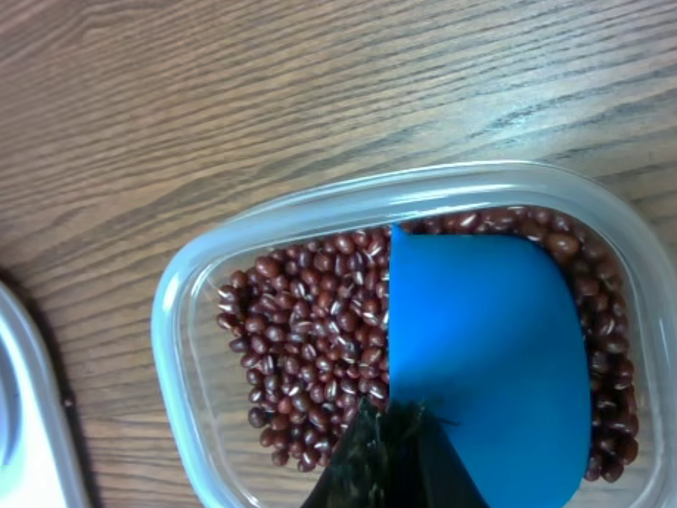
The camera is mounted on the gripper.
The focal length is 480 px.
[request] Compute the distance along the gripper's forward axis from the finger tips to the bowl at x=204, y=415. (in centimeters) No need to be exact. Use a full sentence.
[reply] Counting only the direction the gripper points, the bowl at x=204, y=415 is ahead of the jaw tips by 5 centimeters.
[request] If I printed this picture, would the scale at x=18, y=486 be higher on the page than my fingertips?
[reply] No.
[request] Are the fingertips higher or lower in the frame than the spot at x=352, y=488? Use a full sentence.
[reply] In the frame, the fingertips appear higher than the spot at x=352, y=488.
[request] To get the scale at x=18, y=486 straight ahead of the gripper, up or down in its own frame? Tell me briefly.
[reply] You'd move down.
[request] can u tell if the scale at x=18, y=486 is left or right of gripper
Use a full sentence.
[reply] Relative to my fingers, the scale at x=18, y=486 is on my left.
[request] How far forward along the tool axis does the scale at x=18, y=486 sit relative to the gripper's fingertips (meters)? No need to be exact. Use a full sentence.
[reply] For the fingertips to be even with the scale at x=18, y=486, the arm must advance 0.12 meters.
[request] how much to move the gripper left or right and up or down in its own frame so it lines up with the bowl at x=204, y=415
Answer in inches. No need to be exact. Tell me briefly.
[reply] Move 3 inches left and 2 inches down.
